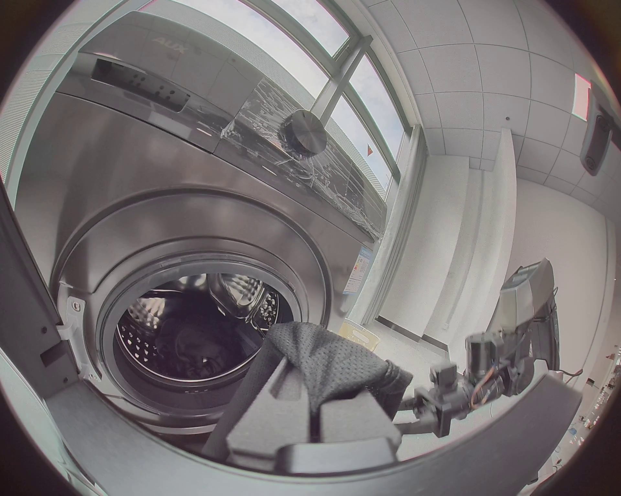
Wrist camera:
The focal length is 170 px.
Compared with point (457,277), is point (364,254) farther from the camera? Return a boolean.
false
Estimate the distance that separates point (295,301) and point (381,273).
69.9 inches
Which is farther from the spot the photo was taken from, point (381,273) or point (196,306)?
point (381,273)
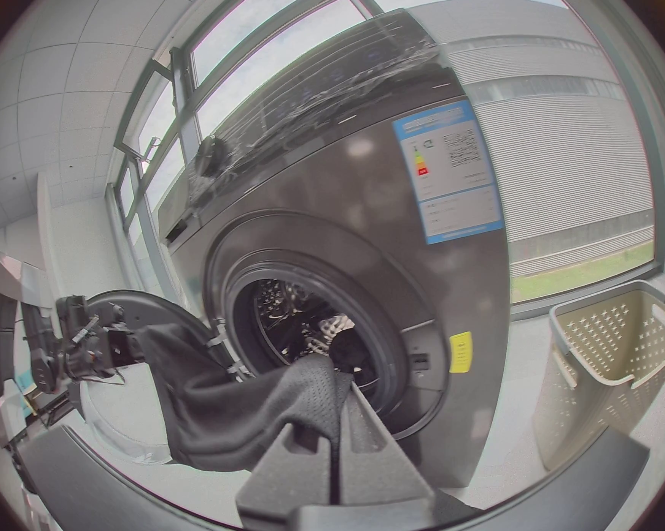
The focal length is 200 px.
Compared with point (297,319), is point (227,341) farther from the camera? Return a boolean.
false
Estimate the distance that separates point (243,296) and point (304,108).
12.0 inches
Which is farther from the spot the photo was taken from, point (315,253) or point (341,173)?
point (315,253)
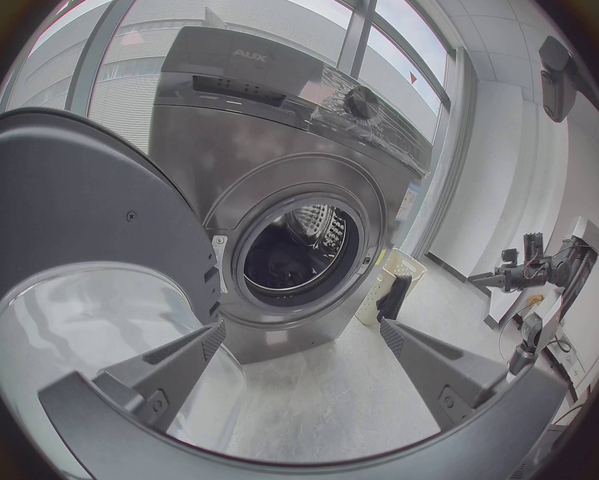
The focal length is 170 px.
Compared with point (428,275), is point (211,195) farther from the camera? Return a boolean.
false
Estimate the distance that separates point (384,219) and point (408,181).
4.6 inches
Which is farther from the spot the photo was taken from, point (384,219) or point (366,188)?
point (384,219)
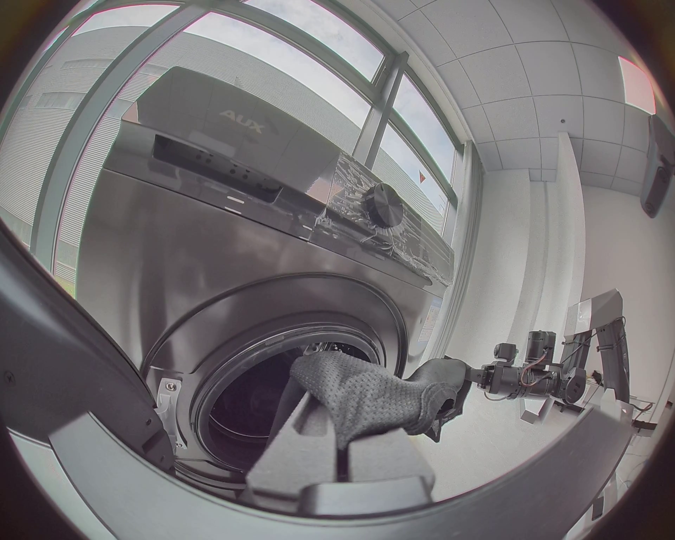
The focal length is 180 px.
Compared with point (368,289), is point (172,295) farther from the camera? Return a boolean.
false
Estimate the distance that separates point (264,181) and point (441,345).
91.4 inches
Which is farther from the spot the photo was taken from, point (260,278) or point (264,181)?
point (260,278)
